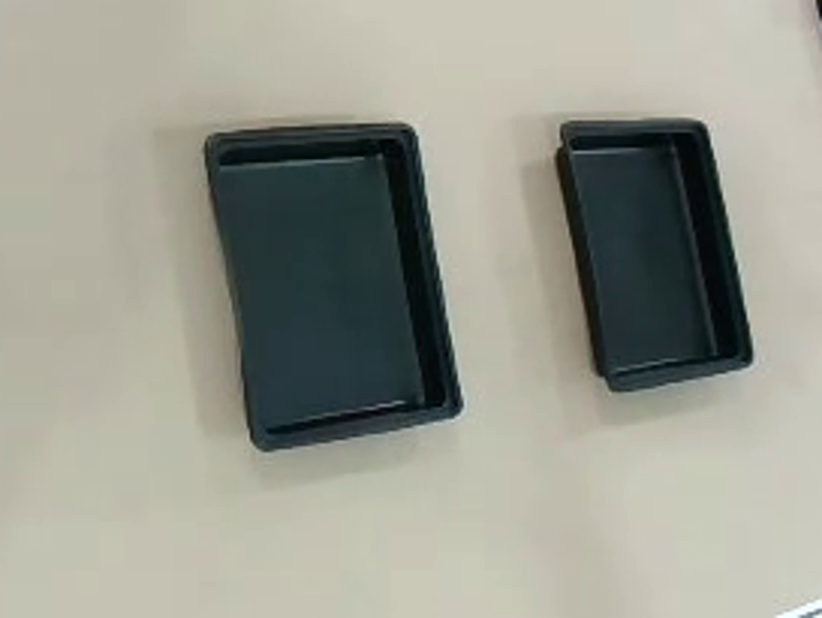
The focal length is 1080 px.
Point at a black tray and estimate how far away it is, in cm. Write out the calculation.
Pixel: (317, 206)
Edges: (233, 294), (435, 261)
Apparent span = √((435 - 233)² + (294 - 261)²) = 205 px
Physical span ≈ 12.9 cm
Distance = focal length × physical span / apparent span = 1080 × 12.9 / 205 = 68.0 cm
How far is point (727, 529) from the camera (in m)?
0.79
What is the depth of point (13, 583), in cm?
59.1
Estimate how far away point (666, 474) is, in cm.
76.8
